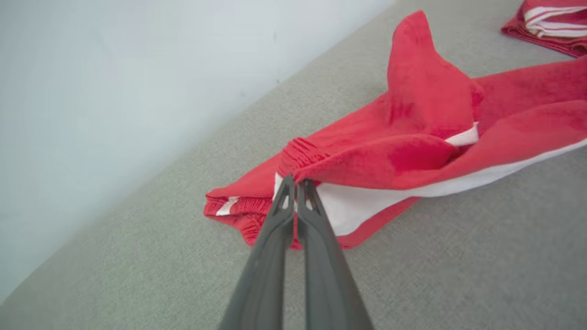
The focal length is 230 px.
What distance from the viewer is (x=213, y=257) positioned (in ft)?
0.685

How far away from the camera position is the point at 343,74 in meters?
0.322

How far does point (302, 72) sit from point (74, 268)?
0.404 metres

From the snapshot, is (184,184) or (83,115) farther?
(83,115)

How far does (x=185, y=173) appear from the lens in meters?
0.292

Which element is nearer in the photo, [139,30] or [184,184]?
[184,184]

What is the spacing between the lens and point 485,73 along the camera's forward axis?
25.7 cm

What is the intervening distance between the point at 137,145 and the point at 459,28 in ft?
1.863

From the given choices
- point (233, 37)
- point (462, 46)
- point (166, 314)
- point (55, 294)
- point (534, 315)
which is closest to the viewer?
point (534, 315)

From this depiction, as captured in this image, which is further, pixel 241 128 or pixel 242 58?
pixel 242 58

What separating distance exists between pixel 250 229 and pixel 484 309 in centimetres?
18.8

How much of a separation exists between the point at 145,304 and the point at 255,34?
1.462 feet

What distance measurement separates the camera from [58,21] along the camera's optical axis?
262 mm

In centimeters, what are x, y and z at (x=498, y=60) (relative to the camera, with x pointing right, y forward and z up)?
(25.5, 26.5, 12.1)

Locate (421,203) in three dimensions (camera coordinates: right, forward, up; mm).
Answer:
(111, 191, -39)

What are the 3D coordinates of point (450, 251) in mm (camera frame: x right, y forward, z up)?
(122, 169, -72)

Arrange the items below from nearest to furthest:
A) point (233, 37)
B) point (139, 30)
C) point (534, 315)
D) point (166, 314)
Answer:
point (534, 315)
point (166, 314)
point (139, 30)
point (233, 37)

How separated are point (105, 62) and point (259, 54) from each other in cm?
26.2

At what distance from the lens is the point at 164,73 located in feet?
1.224

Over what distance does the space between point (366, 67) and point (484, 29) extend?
0.590 feet

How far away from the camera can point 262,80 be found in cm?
49.7

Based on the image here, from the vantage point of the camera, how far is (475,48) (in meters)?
0.286

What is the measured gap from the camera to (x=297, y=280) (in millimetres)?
179
